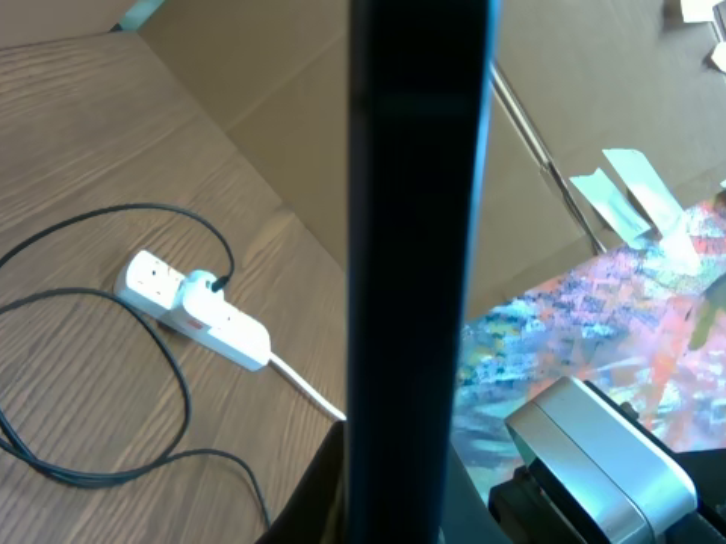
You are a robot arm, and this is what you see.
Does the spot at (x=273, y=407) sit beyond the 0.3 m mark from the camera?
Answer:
Yes.
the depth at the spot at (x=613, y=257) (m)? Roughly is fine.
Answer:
0.97 m.
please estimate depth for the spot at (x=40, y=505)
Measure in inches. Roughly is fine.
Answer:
14 in.
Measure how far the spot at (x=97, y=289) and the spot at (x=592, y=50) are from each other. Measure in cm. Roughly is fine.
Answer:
78 cm.
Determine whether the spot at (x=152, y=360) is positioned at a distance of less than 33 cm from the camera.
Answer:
No.
